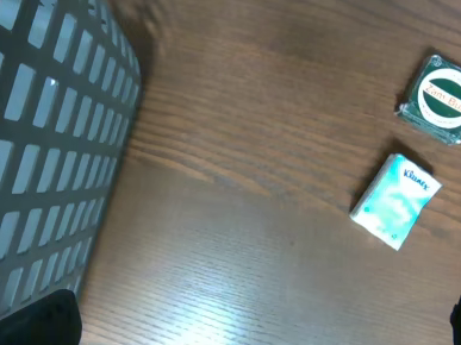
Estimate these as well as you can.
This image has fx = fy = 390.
[request] gap between jaw tips and the mint wipes pack at <404, 187>? No need to be exact. Tell me briefly.
[reply] 284 mm, roughly.
[request] gap between jaw tips and the dark green round-labelled Zam-Buk tin at <448, 92>? No need to be exact. Tell me briefly.
[reply] 335 mm, roughly.
[request] gap between jaw tips and the grey lattice-walled plastic basket at <1, 139>? No need to be exact. Tell me briefly.
[reply] 154 mm, roughly.
